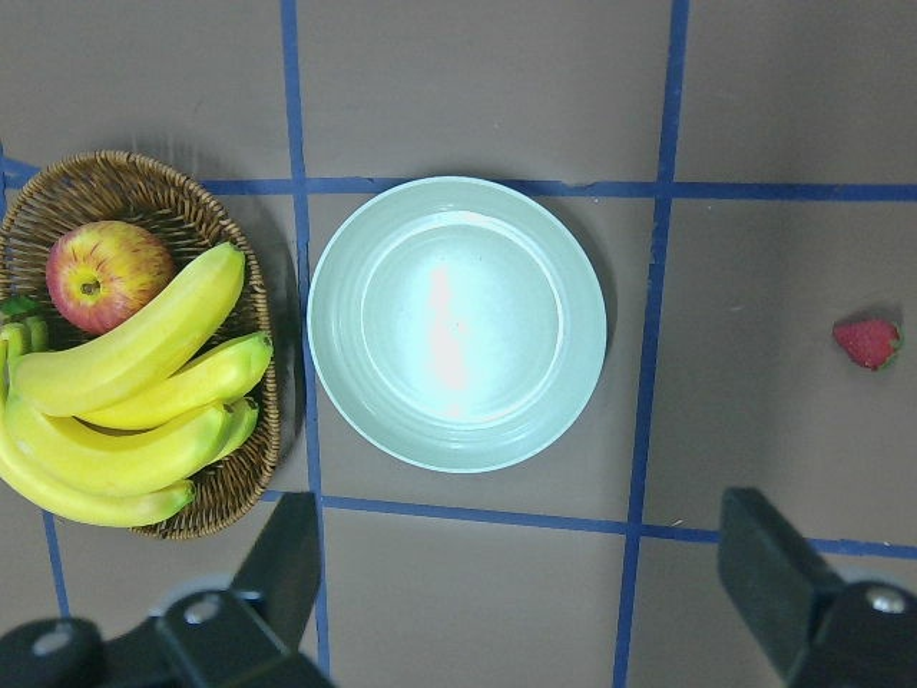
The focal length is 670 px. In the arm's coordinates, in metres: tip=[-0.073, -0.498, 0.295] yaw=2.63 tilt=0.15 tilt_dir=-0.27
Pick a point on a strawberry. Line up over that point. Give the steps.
Strawberry: at (870, 343)
Spot straight below the gripper: (560, 296)
Gap right in the image ≈ 0.183 m
Gap up in the image ≈ -0.025 m
Image right, in the arm's axes = (cos(yaw), sin(yaw)) = (cos(2.63), sin(2.63)) = (-0.872, 0.490)
Image up, in the arm's axes = (-sin(yaw), cos(yaw)) = (-0.490, -0.872)
Move = gap right · image right + gap up · image up = 0.183 · (-0.872, 0.490) + (-0.025) · (-0.490, -0.872) = (-0.147, 0.111) m
New position = tip + move = (-0.073, -0.498) + (-0.147, 0.111) = (-0.220, -0.387) m
Length of the move = √((-0.147)² + 0.111²) = 0.184 m
Lined up before the move (within 0.02 m)? 0.184 ≥ 0.02, so no
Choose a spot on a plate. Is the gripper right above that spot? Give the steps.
Plate: at (456, 307)
Spot straight below the gripper: (560, 296)
Gap right in the image ≈ -0.069 m
Gap up in the image ≈ -0.009 m
Image right, in the arm's axes = (cos(yaw), sin(yaw)) = (cos(2.63), sin(2.63)) = (-0.872, 0.490)
Image up, in the arm's axes = (-sin(yaw), cos(yaw)) = (-0.490, -0.872)
Move = gap right · image right + gap up · image up = -0.069 · (-0.872, 0.490) + (-0.009) · (-0.490, -0.872) = (0.065, -0.026) m
New position = tip + move = (-0.073, -0.498) + (0.065, -0.026) = (-0.008, -0.524) m
Length of the move = √(0.065² + (-0.026)²) = 0.070 m
Lined up (within 0.02 m)? 0.070 ≥ 0.02, so no
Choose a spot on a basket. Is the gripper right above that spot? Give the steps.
Basket: at (103, 185)
Spot straight below the gripper: (560, 296)
Gap right in the image ≈ -0.305 m
Gap up in the image ≈ 0.076 m
Image right, in the arm's axes = (cos(yaw), sin(yaw)) = (cos(2.63), sin(2.63)) = (-0.872, 0.490)
Image up, in the arm's axes = (-sin(yaw), cos(yaw)) = (-0.490, -0.872)
Move = gap right · image right + gap up · image up = -0.305 · (-0.872, 0.490) + 0.076 · (-0.490, -0.872) = (0.229, -0.216) m
New position = tip + move = (-0.073, -0.498) + (0.229, -0.216) = (0.156, -0.714) m
Length of the move = √(0.229² + (-0.216)²) = 0.315 m
Lined up (within 0.02 m)? 0.315 ≥ 0.02, so no
